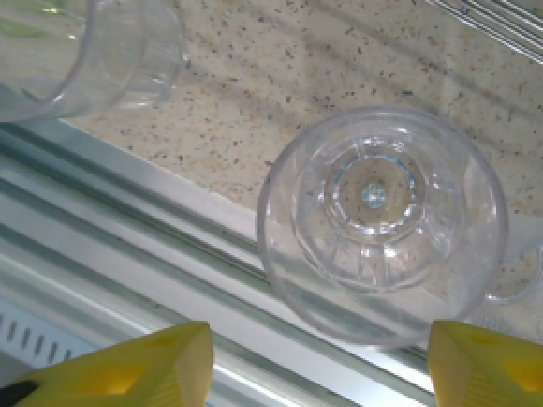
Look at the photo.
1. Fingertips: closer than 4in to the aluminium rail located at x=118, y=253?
no
